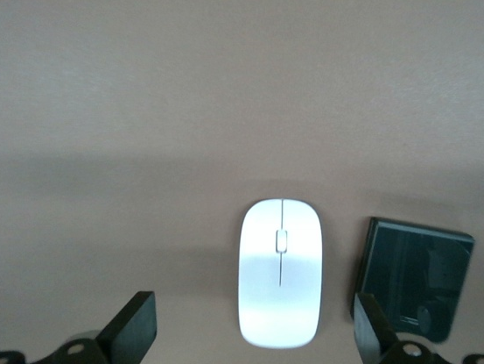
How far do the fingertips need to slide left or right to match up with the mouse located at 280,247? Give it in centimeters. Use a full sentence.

The arm's lateral step to align the jaws with the mouse located at 280,247 is 1.3 cm right.

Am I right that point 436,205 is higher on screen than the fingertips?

Yes.

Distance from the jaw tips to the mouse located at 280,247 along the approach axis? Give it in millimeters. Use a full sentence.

Along where the gripper points, the separation between its tips and the mouse located at 280,247 is 63 mm.

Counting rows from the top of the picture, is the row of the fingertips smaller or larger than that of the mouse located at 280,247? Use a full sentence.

The row number is larger for the fingertips.

